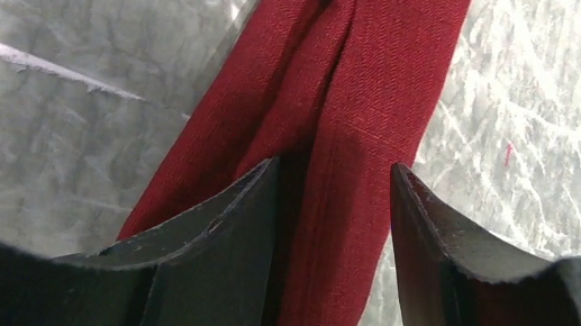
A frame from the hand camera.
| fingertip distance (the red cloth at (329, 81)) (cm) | 3.6 |
